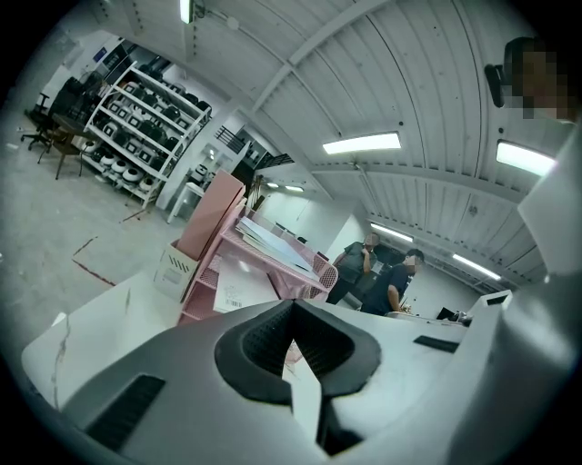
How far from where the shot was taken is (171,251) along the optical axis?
0.236 meters

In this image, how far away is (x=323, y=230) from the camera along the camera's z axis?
151.30 inches

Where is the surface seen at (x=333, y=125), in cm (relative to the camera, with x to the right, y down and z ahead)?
(69.2, -177.1, 190.1)

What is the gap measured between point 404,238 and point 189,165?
16.255ft

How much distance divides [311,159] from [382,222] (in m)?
2.580

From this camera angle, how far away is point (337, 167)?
277.0cm

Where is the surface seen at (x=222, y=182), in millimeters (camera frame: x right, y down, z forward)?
(-142, -102, 254)

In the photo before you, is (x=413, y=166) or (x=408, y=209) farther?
(x=408, y=209)

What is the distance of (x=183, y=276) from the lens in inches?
9.81

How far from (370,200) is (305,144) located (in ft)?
6.938

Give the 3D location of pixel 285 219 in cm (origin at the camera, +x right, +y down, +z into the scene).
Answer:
(-23.3, -44.1, 480.1)

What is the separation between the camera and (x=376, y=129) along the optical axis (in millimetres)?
1473

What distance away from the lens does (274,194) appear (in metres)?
5.223

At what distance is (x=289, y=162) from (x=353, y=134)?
8.072 ft

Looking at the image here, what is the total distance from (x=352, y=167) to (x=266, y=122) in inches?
81.95

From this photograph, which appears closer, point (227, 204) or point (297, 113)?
point (227, 204)

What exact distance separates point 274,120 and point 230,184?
3.294 metres

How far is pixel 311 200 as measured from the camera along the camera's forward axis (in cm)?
463.0

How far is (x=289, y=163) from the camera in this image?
392.8cm

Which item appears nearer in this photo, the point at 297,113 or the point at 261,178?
the point at 297,113

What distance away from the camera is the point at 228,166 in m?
3.728

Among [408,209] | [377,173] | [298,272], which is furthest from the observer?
[408,209]

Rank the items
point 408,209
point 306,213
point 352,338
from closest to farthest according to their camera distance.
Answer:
1. point 352,338
2. point 408,209
3. point 306,213
